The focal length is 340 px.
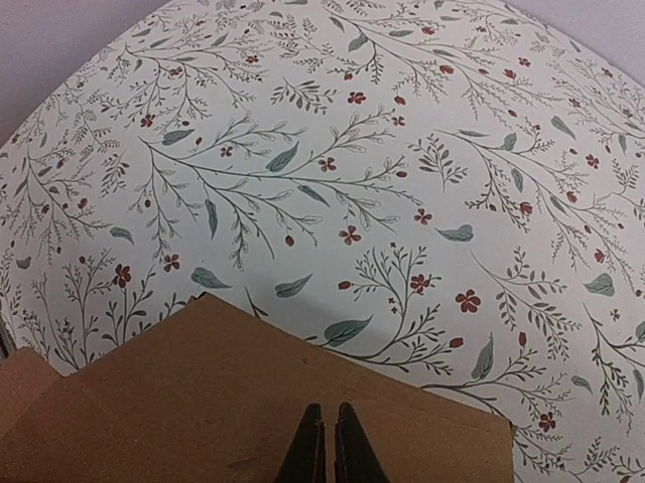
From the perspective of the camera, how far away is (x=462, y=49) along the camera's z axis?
1.044 ft

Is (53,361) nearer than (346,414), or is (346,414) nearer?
(346,414)

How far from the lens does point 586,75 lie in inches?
11.91

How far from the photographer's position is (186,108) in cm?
30.4

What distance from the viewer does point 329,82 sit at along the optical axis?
303 millimetres

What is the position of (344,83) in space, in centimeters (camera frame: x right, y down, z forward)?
(1.9, -14.8, 30.1)

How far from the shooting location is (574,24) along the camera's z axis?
0.32m

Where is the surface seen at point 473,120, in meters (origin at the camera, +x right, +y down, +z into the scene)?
(0.133, -0.107, 0.276)

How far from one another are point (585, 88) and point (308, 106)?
32.3 cm

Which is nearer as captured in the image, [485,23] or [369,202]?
[369,202]

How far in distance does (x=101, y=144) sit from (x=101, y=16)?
0.28 metres

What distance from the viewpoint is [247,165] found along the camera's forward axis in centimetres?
26.9

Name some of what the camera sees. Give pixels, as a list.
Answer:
- paper box [253, 404]

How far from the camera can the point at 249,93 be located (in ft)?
1.00

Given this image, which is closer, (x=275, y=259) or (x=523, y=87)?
(x=275, y=259)

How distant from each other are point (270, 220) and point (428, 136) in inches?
5.80

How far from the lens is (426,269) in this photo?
225 mm

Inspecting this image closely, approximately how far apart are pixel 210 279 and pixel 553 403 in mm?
256
